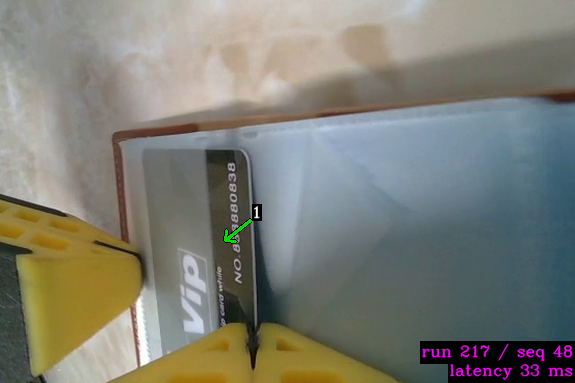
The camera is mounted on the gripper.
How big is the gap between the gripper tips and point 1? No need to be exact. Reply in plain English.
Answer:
roughly 1 inch
